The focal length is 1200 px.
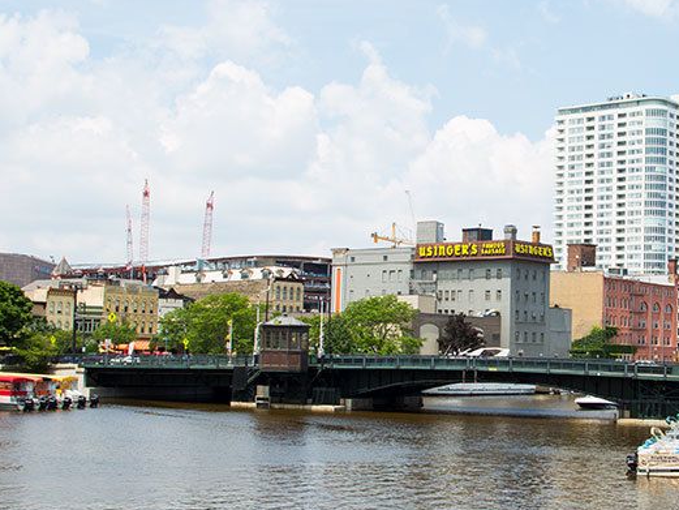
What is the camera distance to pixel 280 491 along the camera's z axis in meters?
64.0

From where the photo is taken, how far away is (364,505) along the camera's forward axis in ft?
191

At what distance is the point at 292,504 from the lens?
2307 inches

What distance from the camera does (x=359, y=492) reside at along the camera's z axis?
2504 inches

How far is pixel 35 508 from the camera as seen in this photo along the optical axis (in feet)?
187

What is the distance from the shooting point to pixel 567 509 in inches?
2243

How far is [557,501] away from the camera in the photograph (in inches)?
2361
